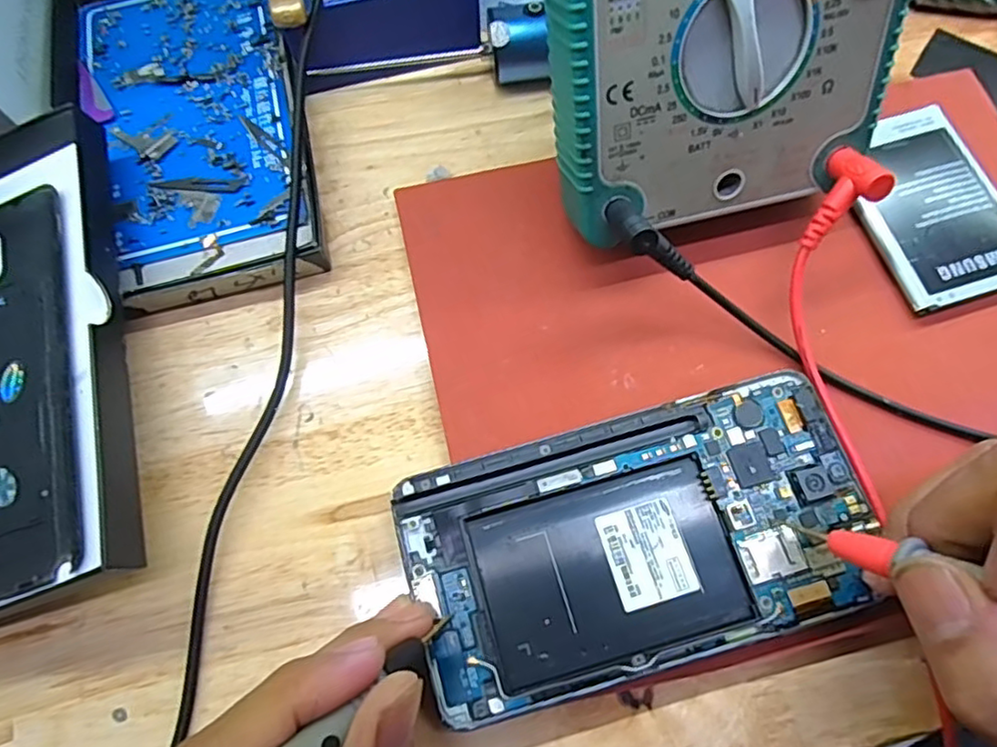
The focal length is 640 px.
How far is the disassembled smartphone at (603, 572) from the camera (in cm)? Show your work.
Edge pixels: (413, 597), (852, 474)
Physical span across the view ≈ 14.8 cm
Span in pixels = sqrt((852 - 413)^2 + (597 - 474)^2) = 456 px
Depth = focal length * physical span / span in pixels = 640 * 14.8 / 456 = 20.8 cm
